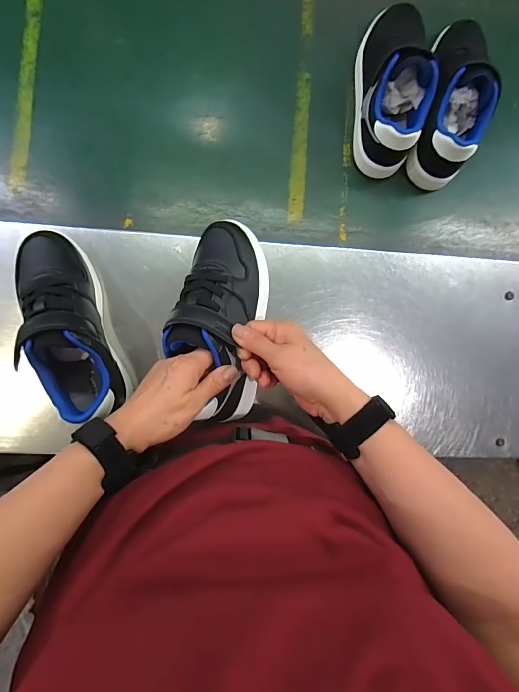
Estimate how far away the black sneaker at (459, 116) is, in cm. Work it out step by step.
Opposite edges: (473, 20), (434, 191)
True size across the view ≈ 22.3 cm
Apparent size = √((473 - 434)² + (191 - 20)²) = 175 px
Focal length ≈ 370 px
Depth = focal length × true size / apparent size = 370 × 22.3 / 175 = 47.1 cm
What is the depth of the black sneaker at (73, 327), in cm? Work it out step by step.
Opposite edges: (28, 236), (87, 420)
True size across the view ≈ 20.4 cm
Apparent size = √((87 - 28)² + (420 - 236)²) = 193 px
Depth = focal length × true size / apparent size = 370 × 20.4 / 193 = 39.1 cm
